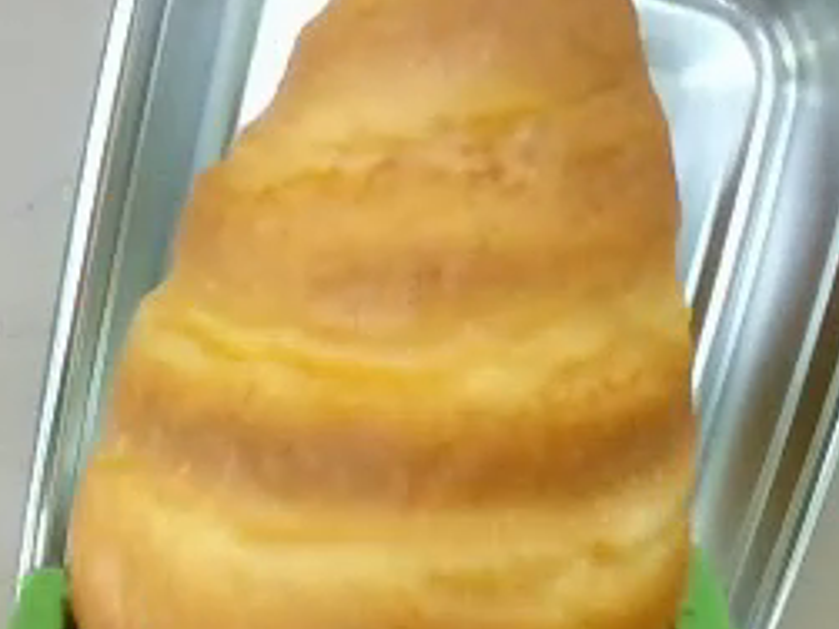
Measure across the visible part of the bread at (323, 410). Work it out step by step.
True span ≈ 5.3 cm
Endpoints: (124, 350), (687, 522)
Span in pixels = √((687 - 124)² + (522 - 350)²) = 589 px
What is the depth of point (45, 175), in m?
0.236
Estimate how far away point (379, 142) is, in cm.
9.7
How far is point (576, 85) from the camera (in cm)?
9.6
